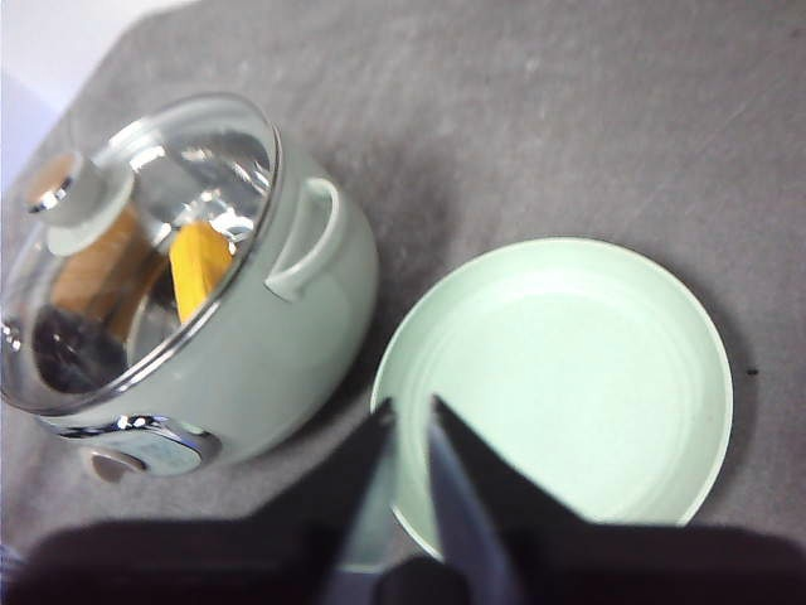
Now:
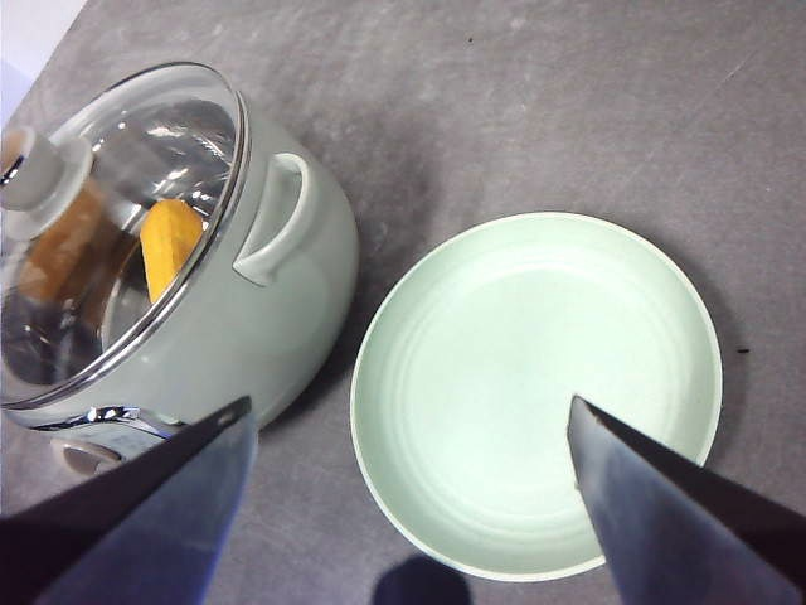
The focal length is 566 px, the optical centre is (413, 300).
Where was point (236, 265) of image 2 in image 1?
[267, 282]
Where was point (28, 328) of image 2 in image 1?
[57, 338]
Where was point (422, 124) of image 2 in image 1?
[440, 156]
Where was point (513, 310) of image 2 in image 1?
[528, 332]
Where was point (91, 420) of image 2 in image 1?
[121, 427]
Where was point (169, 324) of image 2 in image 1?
[200, 339]
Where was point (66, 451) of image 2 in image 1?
[94, 459]
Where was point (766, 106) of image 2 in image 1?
[770, 143]
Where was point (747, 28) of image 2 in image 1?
[752, 70]
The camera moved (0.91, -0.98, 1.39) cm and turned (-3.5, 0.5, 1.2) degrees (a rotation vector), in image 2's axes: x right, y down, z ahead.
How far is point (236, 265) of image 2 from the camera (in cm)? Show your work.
In image 1: (267, 282)
Lens distortion: small
Corrected for the turn = (267, 282) rotated by (3.5, -0.5, -1.2) degrees = (260, 250)
Parallax in x = 260 − 236 = 24 px
Pixels from centre = 260 − 413 = -153 px
Depth = (focal length × move right − pixels from centre × move ahead) ÷ parallax = (566 × 0.91 − (-153) × 1.39) ÷ 24 = (515.06 − (-212.67)) ÷ 24 = 727.73 ÷ 24 = 30.3 cm
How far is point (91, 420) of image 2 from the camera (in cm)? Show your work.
In image 1: (121, 427)
Lens distortion: small
Corrected for the turn = (121, 427) rotated by (3.5, -0.5, -1.2) degrees = (121, 398)
Parallax in x = 121 − 91 = 30 px
Pixels from centre = 121 − 413 = -292 px
Depth = (focal length × move right − pixels from centre × move ahead) ÷ parallax = (566 × 0.91 − (-292) × 1.39) ÷ 30 = (515.06 − (-405.88)) ÷ 30 = 920.94 ÷ 30 = 30.7 cm
